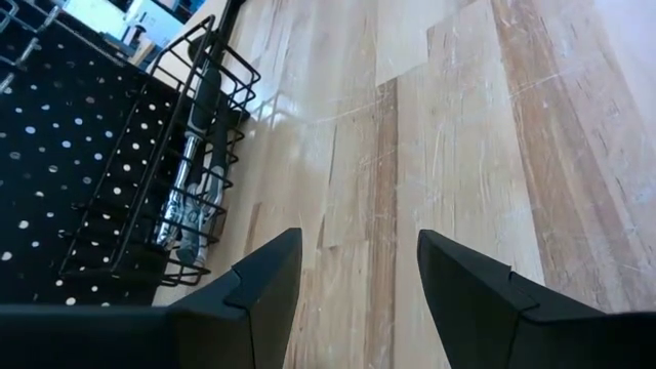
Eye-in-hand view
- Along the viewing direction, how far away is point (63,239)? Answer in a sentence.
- It's 10.9 inches away.
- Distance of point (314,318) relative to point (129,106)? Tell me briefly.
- Roughly 11.4 inches in a straight line.
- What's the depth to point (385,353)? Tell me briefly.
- 6.5 inches or so.
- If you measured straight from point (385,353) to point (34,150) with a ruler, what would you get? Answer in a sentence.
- They're about 12.5 inches apart.
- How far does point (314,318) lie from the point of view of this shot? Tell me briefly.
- Roughly 8.0 inches.
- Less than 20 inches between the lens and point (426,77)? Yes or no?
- yes
